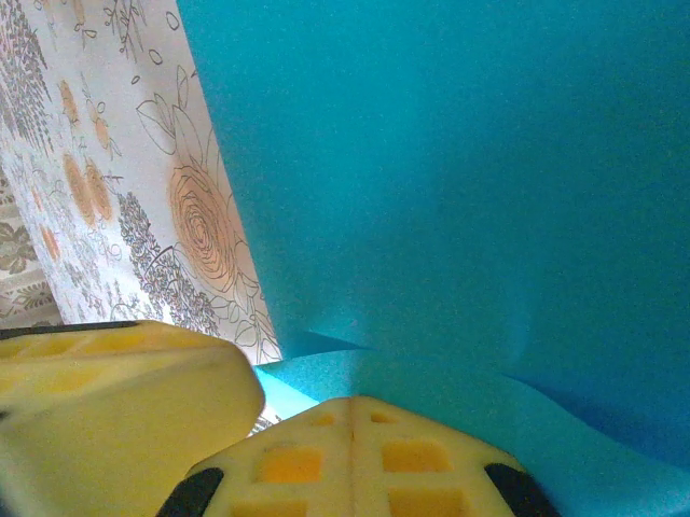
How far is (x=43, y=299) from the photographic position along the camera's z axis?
570 mm

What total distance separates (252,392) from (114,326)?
42 millimetres

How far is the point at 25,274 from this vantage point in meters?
0.553

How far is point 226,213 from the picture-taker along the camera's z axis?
4.29 inches

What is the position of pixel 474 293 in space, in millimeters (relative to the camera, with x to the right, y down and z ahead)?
(18, 5, 61)

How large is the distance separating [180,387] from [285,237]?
37 millimetres

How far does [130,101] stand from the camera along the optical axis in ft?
0.433

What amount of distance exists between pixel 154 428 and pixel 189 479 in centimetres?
1.2

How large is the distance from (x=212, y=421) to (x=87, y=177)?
0.585 ft

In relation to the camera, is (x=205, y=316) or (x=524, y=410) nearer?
(x=524, y=410)

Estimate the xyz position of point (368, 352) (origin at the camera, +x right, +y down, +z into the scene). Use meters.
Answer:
(0.004, 0.019, 0.084)

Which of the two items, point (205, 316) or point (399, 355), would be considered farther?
point (205, 316)

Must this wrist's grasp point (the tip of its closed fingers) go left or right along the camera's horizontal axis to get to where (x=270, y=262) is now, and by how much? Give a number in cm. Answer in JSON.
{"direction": "left", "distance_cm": 2.0}

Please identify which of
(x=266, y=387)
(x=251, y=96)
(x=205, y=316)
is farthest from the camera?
(x=205, y=316)

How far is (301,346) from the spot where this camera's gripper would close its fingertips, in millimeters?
21

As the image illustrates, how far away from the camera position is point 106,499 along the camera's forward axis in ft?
0.199

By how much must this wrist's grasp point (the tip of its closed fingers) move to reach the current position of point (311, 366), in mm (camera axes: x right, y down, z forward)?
(-10, -10, 5)

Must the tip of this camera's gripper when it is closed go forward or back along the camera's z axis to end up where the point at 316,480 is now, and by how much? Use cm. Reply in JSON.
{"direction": "back", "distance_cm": 3.2}

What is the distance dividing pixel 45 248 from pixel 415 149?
47.9 centimetres

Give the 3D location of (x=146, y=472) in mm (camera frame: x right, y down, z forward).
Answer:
(-32, 33, 65)

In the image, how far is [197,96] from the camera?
10.0 centimetres

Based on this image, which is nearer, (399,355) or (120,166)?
(399,355)

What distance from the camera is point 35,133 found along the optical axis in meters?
0.265

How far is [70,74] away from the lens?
169 mm

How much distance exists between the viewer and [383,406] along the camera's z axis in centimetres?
8.4

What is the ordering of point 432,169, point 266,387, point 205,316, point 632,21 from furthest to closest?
point 205,316
point 266,387
point 432,169
point 632,21

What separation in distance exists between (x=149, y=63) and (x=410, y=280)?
9.7 centimetres
